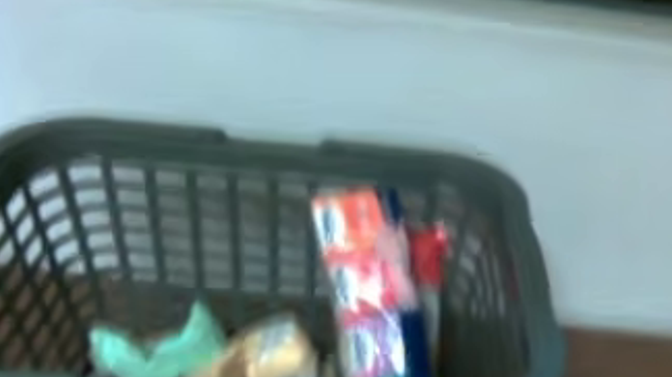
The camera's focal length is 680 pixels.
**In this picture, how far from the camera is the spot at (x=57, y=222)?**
64.5 centimetres

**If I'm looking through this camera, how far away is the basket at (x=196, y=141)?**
60.6 centimetres

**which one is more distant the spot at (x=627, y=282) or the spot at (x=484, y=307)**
the spot at (x=627, y=282)

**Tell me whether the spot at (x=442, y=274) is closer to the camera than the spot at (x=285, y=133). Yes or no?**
yes

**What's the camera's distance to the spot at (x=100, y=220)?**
66.2 centimetres

